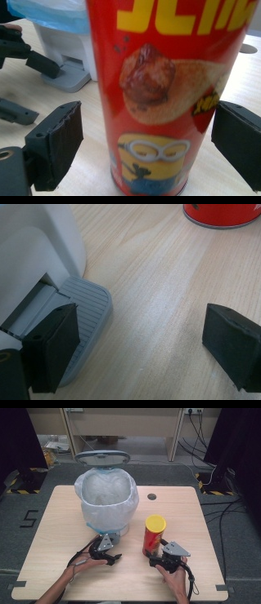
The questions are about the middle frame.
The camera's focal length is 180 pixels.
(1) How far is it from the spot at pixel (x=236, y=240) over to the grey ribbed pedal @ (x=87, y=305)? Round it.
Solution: 13 centimetres.
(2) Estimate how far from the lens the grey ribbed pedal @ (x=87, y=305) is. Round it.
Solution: 12 centimetres.
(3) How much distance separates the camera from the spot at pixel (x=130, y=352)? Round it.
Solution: 11 centimetres.
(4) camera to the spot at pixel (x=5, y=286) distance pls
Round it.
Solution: 9 centimetres.
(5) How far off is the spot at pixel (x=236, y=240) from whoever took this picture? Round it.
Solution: 15 centimetres.
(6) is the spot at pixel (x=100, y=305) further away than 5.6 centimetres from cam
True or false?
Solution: True.
